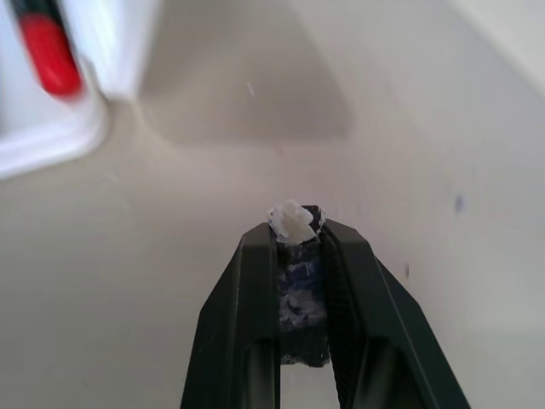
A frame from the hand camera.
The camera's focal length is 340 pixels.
Of the pair the point at (306, 320) and the point at (48, 158), the one farther out is the point at (48, 158).
By my estimate, the point at (329, 291) is 8 cm from the camera.
The depth at the point at (322, 213) is 9 cm.
The range from the camera to the point at (169, 135) is 14 cm.
The point at (169, 135) lies at a distance from the point at (329, 291) of about 10 cm.
The point at (312, 361) is at a depth of 8 cm.
